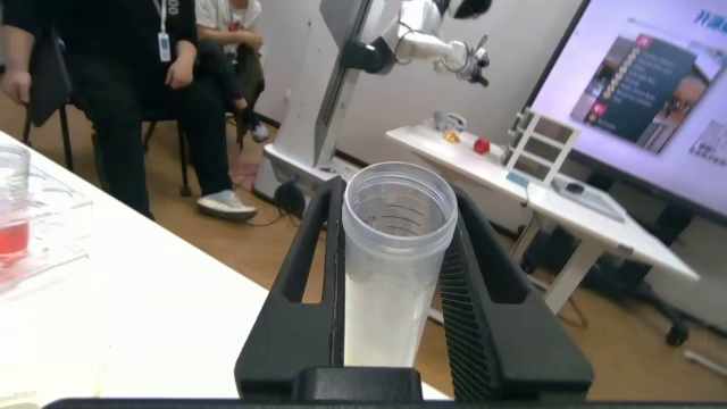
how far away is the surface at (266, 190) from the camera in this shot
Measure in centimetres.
That's 212.8cm.
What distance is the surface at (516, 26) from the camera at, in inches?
It's 102.7in away.
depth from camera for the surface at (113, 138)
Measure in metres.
The surface at (113, 138) sits about 1.301m away.
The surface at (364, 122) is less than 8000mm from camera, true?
Yes.
